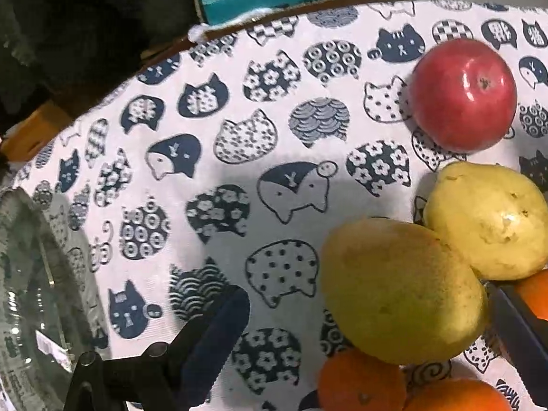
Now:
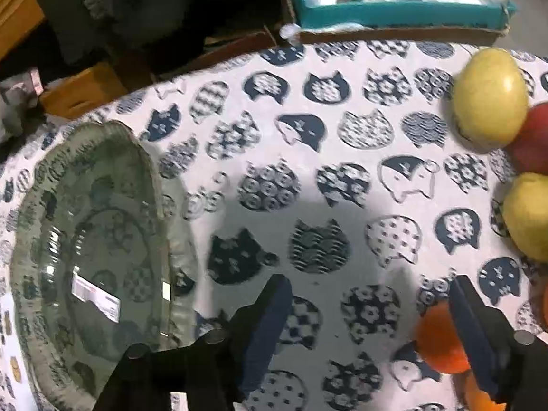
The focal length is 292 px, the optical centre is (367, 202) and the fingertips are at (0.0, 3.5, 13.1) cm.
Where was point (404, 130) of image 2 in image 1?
[292, 127]
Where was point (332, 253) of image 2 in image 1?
[212, 297]
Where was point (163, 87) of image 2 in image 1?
[65, 133]
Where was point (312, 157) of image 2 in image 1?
[184, 187]
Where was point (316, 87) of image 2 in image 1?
[191, 99]
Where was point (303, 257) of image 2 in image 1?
[182, 305]
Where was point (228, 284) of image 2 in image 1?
[127, 338]
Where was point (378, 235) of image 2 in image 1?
[263, 269]
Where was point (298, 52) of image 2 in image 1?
[174, 63]
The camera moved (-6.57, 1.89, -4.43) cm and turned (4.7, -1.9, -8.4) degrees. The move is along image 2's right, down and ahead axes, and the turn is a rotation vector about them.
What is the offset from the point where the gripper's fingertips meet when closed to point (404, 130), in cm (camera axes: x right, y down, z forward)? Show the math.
Same point in image 1: (292, 127)
Lens distortion: small
With the camera's turn undone = (292, 127) rotated by (-4.7, 1.9, 8.4) degrees = (313, 143)
Parallax in x = 313 - 404 = -91 px
Pixels from centre = 313 - 367 = -54 px
Depth = (focal length * move right - pixels from centre * move ahead) / parallax = (292 * (-6.57) - (-54) * (-4.43)) / (-91) = (-1918.44 - 239.22) / (-91) = -2157.66 / (-91) = 23.7 cm
Right of the camera: about 3.0 cm
Down from the camera: about -6.0 cm
From the fingertips = (right, down, depth) - fingertips = (3.0, -6.0, 23.7) - (0.0, 3.5, 13.1) = (3.0, -9.5, 10.6) cm
Between the fingers? no
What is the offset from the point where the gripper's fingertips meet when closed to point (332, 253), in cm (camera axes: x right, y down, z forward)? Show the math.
Same point in image 1: (212, 297)
Lens distortion: too large to triangulate
Estimated depth: about 18.1 cm
Right of the camera = (x - centre x) * depth / focal length = (332 - 367) * 18.1 / 292 = -2.2 cm
Down from the camera = (y - centre y) * depth / focal length = (253 - 202) * 18.1 / 292 = 3.2 cm
From the fingertips = (right, down, depth) - fingertips = (-2.2, 3.2, 18.1) - (0.0, 3.5, 13.1) = (-2.2, -0.3, 5.0) cm
Between the fingers? no
